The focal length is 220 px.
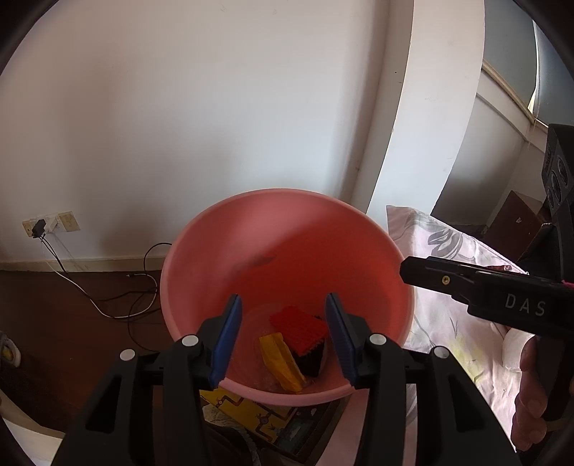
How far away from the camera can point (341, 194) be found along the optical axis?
2.199ft

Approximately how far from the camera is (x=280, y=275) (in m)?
0.337

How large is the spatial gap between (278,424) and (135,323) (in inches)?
23.86

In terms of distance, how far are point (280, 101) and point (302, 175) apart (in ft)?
0.735

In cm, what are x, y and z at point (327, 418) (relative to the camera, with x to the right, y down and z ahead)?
(6.5, 27.4, 26.0)

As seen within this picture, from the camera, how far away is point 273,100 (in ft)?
1.450

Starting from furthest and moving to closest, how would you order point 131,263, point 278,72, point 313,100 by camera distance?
point 131,263 > point 313,100 > point 278,72

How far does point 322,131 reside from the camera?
517 millimetres

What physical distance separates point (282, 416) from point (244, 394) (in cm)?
23.7

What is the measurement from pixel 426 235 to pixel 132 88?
2.205 ft

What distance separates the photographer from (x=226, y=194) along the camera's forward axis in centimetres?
60.7

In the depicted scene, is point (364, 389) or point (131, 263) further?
point (131, 263)

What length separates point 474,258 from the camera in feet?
0.834

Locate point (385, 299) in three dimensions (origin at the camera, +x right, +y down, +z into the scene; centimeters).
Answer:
(10.0, 5.6, 20.0)

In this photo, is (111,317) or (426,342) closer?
(426,342)

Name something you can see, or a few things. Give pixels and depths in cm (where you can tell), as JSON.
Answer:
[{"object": "yellow wrapper", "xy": [282, 360], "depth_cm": 26.7}, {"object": "pink plastic bin", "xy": [287, 251], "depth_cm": 31.3}, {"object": "red foam net", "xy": [299, 329]}]

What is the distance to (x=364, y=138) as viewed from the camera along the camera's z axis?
539 millimetres

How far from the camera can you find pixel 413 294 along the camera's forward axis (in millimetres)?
164
